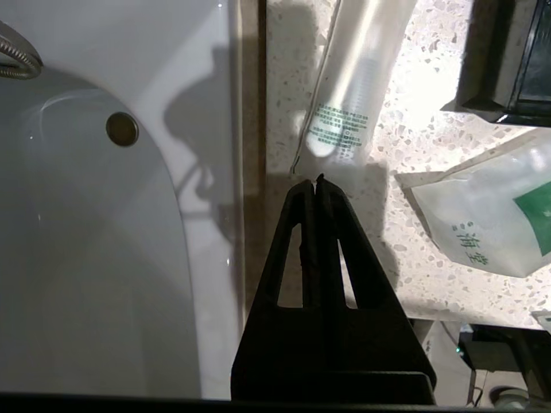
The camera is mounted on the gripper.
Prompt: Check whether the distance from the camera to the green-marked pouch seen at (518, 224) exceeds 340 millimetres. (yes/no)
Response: no

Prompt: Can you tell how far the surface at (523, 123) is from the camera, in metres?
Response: Roughly 0.135 metres from the viewpoint.

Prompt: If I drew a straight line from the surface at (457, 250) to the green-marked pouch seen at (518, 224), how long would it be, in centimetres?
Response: Around 2.8 centimetres, point to point.

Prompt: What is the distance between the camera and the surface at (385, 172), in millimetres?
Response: Depth: 194 millimetres.

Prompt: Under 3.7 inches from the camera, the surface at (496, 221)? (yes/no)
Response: no

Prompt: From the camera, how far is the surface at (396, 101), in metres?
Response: Somewhere near 0.183 metres.

